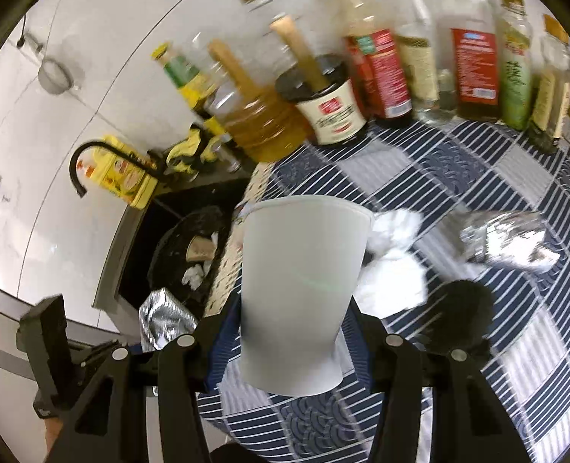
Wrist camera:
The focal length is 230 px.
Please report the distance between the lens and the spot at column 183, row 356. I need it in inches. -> 2.5 inches, roughly.
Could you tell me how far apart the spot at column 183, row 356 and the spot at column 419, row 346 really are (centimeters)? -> About 19.4 centimeters, straight-line.
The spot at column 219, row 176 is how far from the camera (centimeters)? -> The camera is 43.7 centimeters from the spot at column 219, row 176.
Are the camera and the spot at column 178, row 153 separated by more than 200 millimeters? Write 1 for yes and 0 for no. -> 1
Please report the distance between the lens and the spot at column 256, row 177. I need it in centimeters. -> About 37.0 centimeters from the camera.
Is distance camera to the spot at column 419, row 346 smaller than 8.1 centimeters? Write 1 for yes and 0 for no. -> 0
